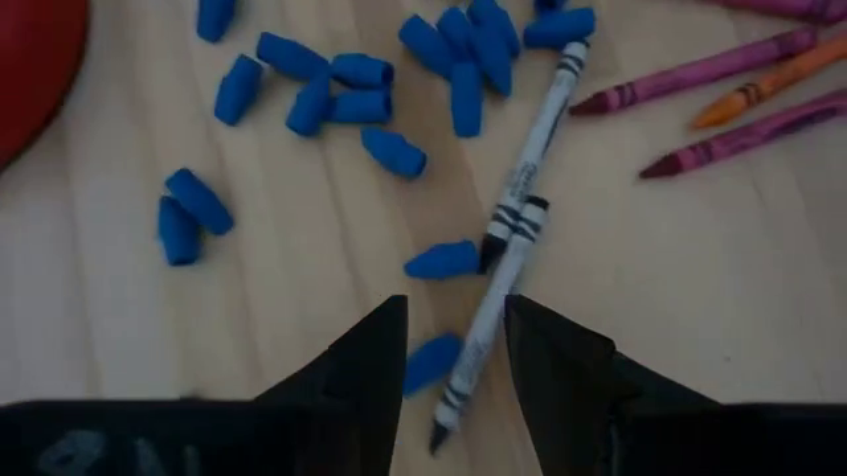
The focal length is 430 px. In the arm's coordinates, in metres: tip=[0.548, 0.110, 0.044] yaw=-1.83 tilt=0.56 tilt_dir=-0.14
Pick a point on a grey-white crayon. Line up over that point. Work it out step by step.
Grey-white crayon: at (479, 336)
Spot straight below the gripper: (465, 320)
Offset right in the picture ~ 0.004 m
Offset up in the picture ~ -0.005 m
Picture right, in the arm's axes = (cos(yaw), sin(yaw)) = (cos(-1.83), sin(-1.83)) = (-0.256, -0.967)
Picture up, in the arm's axes = (-sin(yaw), cos(yaw)) = (0.967, -0.256)
Move = offset right * picture right + offset up * picture up = 0.004 * (-0.256, -0.967) + (-0.005) * (0.967, -0.256) = (-0.006, -0.003) m
Goal = tip + move = (0.548, 0.110) + (-0.006, -0.003) = (0.542, 0.107) m
Length of the move = sqrt((-0.006)**2 + (-0.003)**2) = 0.007 m
Lined up before moving (within 0.02 m)? 0.007 < 0.02, so yes
